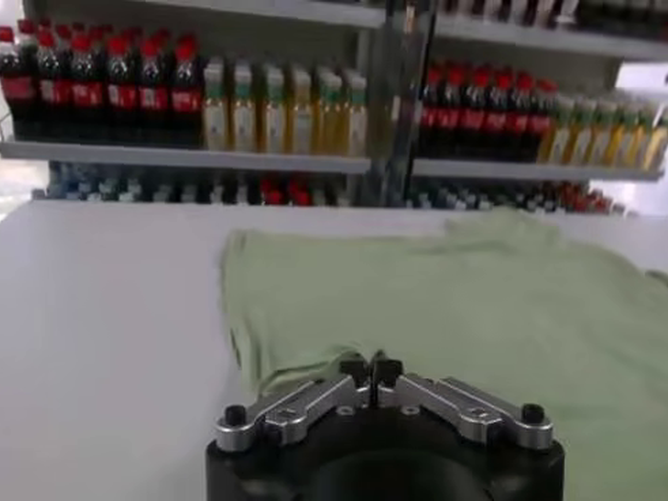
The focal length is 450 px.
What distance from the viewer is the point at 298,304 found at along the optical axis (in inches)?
18.09

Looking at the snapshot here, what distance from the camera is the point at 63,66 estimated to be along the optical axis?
1005 mm

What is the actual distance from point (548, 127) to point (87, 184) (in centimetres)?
132.4

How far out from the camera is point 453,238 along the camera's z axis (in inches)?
25.05

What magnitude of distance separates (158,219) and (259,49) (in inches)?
36.43

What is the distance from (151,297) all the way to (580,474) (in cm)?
39.4

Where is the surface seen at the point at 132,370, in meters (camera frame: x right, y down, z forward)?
(-0.160, 0.096, 0.356)

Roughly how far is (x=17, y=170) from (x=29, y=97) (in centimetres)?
68.5

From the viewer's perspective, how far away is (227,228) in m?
0.598

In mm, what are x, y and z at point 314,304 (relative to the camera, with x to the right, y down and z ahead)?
(-19, 55, 463)

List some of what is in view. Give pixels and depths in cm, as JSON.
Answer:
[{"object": "shirt", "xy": [491, 300], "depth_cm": 50.3}]

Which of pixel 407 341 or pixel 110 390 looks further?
pixel 407 341

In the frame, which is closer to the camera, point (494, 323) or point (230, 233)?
point (494, 323)

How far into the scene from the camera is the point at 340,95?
1.169 meters

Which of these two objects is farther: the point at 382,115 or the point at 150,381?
the point at 382,115

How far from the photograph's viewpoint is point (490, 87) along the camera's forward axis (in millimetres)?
1247

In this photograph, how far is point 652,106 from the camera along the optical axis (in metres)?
1.372

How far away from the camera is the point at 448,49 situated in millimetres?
1441
